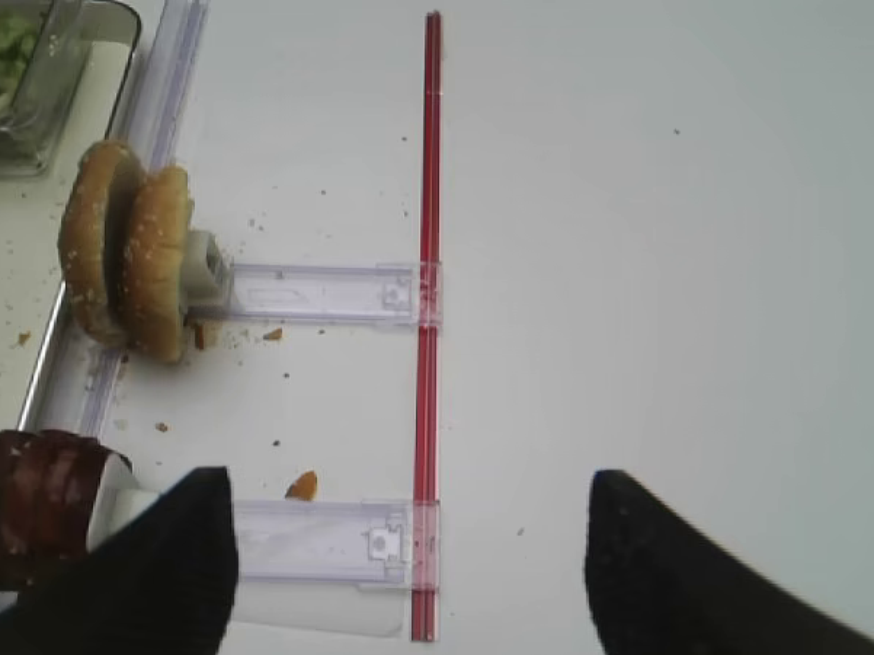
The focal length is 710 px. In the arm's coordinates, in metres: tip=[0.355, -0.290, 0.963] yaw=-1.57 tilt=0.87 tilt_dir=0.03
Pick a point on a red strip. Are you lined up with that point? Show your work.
Red strip: pixel (426, 399)
Spot straight below the gripper: (427, 639)
Error right in the picture ~ 0.001 m
Error up in the picture ~ 0.111 m
Picture right, in the arm's axes = (cos(yaw), sin(yaw)) = (cos(-1.57), sin(-1.57)) = (0.001, -1.000)
Picture up, in the arm's axes = (-sin(yaw), cos(yaw)) = (1.000, 0.001)
Move = error right * picture right + error up * picture up = 0.001 * (0.001, -1.000) + 0.111 * (1.000, 0.001) = (0.111, -0.001) m
Goal = tip + move = (0.355, -0.290) + (0.111, -0.001) = (0.466, -0.291) m
Distance to move = sqrt(0.111**2 + (-0.001)**2) = 0.111 m
Lined up (within 0.02 m)? 0.111 >= 0.02, so no
